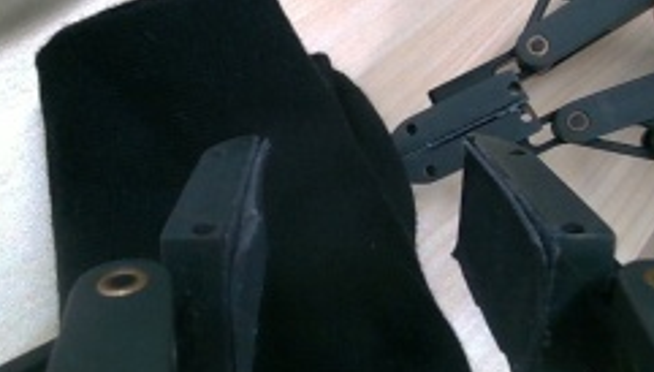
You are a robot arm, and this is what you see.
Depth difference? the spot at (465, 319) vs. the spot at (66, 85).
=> 5.7 cm.
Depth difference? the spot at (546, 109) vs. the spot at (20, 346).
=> 7.9 cm.
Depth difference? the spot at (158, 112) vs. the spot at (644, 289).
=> 4.7 cm.
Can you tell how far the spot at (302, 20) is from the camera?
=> 16.8 cm.
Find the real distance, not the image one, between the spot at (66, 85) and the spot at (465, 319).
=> 12.4 cm.
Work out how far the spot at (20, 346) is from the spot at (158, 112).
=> 5.9 cm.
